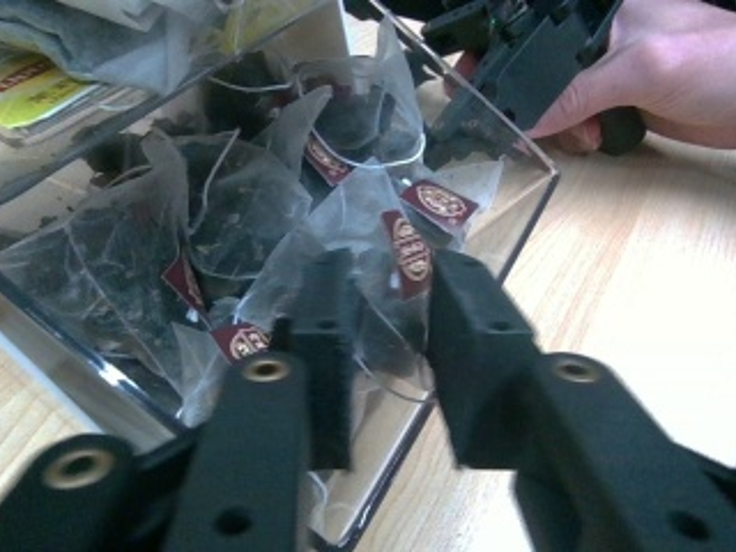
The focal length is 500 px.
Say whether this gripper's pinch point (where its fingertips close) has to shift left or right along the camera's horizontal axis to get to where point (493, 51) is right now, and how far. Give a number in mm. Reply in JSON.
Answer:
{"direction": "right", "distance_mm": 51}

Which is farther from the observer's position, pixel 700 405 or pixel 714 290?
pixel 714 290

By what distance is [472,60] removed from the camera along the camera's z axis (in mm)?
254

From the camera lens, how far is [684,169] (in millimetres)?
276

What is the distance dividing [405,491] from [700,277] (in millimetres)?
164

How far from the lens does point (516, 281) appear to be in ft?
0.742

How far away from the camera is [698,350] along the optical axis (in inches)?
8.02

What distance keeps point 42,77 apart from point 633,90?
21.9cm

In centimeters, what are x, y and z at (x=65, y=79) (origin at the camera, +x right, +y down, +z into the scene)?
(-4.7, -3.1, 7.5)

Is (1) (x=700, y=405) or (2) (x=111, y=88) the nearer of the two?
(2) (x=111, y=88)

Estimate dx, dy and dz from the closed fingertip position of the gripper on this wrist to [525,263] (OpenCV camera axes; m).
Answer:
(0.068, -0.013, 0.119)

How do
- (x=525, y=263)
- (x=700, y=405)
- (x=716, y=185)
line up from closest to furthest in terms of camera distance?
(x=700, y=405) → (x=525, y=263) → (x=716, y=185)

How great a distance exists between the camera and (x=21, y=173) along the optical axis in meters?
0.069

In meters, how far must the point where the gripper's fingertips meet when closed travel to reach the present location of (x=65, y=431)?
0.141

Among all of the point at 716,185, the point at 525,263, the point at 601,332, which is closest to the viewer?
the point at 601,332

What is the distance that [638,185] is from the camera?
0.267 m

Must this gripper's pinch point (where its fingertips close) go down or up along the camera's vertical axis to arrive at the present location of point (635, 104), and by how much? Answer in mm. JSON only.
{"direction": "up", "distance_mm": 82}

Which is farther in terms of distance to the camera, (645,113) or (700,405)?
(645,113)

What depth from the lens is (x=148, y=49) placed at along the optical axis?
74 millimetres

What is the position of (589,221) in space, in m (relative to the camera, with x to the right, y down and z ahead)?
(0.108, -0.027, 0.250)

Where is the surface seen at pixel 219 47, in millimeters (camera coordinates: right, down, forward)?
(-26, -39, 85)

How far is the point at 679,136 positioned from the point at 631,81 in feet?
0.201

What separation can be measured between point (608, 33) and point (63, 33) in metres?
0.214

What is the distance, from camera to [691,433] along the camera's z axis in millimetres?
182

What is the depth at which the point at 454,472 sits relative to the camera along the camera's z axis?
0.563 feet

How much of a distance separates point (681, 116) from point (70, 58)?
0.239 metres
